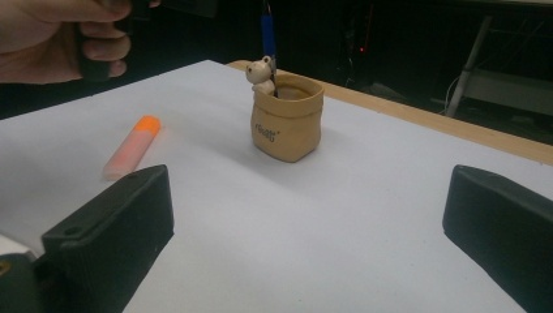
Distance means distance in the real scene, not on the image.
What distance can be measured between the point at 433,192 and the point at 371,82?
1901 mm

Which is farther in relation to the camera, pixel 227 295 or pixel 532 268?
pixel 227 295

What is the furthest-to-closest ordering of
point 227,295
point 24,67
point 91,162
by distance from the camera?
point 91,162 > point 24,67 > point 227,295

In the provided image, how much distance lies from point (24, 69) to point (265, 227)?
238mm

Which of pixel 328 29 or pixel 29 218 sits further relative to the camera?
pixel 328 29

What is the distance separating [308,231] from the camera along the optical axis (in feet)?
0.805

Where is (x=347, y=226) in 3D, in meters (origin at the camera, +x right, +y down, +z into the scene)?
(0.063, 0.062, 0.250)

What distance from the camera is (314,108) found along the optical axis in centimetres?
29.7

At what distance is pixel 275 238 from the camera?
0.239m

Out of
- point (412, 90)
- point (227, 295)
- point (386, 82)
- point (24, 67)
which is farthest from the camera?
point (386, 82)

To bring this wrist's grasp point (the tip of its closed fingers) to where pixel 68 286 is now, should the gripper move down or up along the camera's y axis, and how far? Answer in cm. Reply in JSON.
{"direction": "down", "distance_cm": 1.8}

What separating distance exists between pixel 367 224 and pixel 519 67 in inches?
74.40

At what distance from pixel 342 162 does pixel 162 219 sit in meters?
0.269

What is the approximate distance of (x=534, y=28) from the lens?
4.606 ft

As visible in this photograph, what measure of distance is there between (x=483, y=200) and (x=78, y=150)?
0.397 meters

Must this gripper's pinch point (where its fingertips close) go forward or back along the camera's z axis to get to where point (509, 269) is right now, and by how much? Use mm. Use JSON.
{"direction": "back", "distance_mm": 44}

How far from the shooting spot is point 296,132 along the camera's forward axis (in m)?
0.302

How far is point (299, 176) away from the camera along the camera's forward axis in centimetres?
30.6

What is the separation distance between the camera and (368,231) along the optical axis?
24.5cm

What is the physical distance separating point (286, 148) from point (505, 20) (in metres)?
1.737

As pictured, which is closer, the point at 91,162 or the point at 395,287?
the point at 395,287

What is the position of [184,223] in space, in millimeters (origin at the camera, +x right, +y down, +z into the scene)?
(-82, 60, 251)

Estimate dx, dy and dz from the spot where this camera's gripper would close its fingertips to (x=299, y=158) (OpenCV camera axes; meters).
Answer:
(0.017, -0.004, 0.211)

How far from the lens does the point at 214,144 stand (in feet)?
1.173

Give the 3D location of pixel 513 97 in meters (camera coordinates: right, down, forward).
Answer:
(1.176, -0.294, 1.398)

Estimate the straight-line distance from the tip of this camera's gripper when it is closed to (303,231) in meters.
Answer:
0.146

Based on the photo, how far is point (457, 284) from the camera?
8.05 inches
